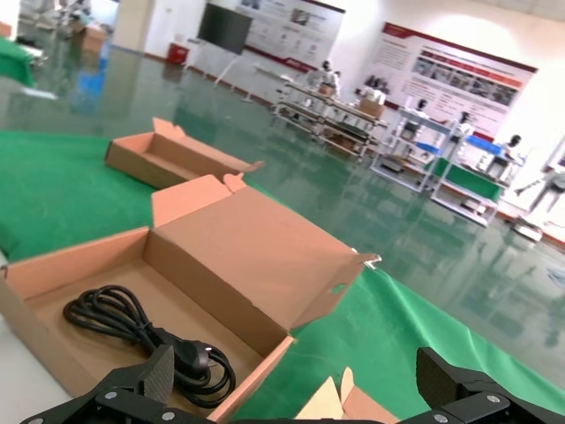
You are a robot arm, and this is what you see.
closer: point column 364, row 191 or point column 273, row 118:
Point column 364, row 191
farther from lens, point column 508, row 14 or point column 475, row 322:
Point column 508, row 14
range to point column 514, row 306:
2.54 m
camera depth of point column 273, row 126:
5.10 m
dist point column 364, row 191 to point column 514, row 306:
1.77 m
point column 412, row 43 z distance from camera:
5.01 m
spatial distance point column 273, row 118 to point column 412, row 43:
2.34 m
